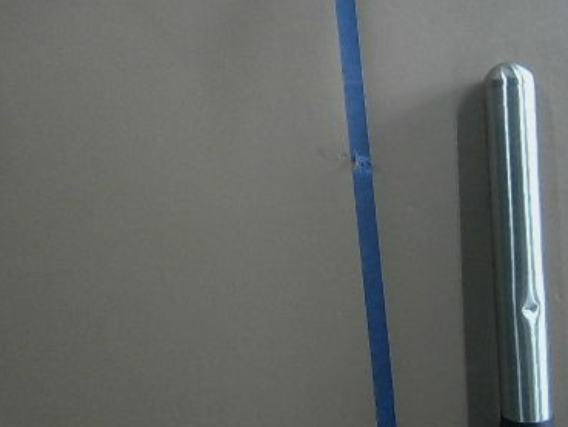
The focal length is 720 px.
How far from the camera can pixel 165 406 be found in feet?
1.25

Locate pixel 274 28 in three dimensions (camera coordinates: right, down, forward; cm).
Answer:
(-0.5, -9.3, 35.6)

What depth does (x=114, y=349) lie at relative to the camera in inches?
14.88

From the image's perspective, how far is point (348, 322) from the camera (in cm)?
37.2

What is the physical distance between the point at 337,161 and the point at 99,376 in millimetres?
166

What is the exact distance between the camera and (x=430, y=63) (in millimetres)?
355

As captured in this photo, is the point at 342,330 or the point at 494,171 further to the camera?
the point at 342,330

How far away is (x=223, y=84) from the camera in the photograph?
36.0 cm

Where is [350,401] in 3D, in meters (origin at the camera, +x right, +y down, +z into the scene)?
(0.034, 0.096, 0.376)

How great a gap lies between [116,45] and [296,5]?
93 millimetres

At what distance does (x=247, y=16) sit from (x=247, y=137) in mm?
61

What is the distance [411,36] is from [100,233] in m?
0.19

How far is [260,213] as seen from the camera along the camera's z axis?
367mm

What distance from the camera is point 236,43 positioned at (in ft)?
1.17

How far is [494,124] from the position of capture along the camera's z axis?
0.35m

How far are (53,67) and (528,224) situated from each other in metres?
0.25

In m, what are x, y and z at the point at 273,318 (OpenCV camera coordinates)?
(-0.005, 0.054, 0.373)

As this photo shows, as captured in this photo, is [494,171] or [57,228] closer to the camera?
[494,171]

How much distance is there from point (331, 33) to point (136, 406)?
8.52 inches

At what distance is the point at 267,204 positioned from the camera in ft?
1.20
